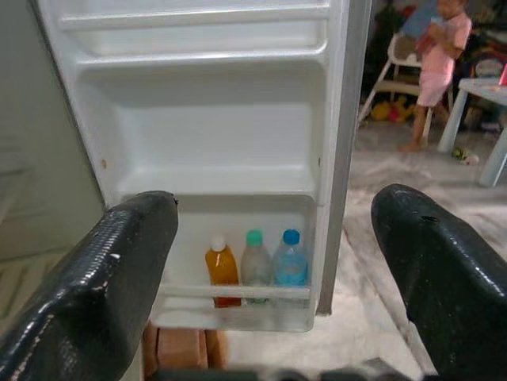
Q1. Test: the blue bottle seen at column 291, row 260 width greater than 3 cm?
A1. yes

Q2. What depth would a depth sensor at the camera report for the orange bottle seen at column 222, row 268?
A2. 62.2 cm or so.

Q3. Tell me how far into the scene the green cap sits, measured from the camera.
A3. About 59.1 cm.

